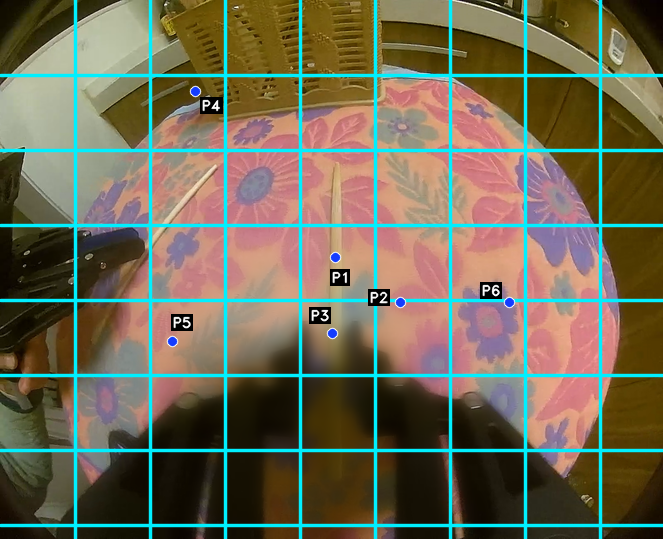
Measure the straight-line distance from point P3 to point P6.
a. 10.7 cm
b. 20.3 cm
a.
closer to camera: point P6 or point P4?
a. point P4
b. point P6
b.
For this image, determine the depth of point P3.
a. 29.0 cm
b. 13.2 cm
b.
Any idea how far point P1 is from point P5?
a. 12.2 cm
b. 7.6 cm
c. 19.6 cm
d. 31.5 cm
a.
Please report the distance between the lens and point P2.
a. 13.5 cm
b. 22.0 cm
a.
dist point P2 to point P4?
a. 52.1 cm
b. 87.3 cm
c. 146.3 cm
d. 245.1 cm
a.
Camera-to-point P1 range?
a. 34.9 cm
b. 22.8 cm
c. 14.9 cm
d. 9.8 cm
c.
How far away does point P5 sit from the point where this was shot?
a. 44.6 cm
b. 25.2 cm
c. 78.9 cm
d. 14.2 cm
d.
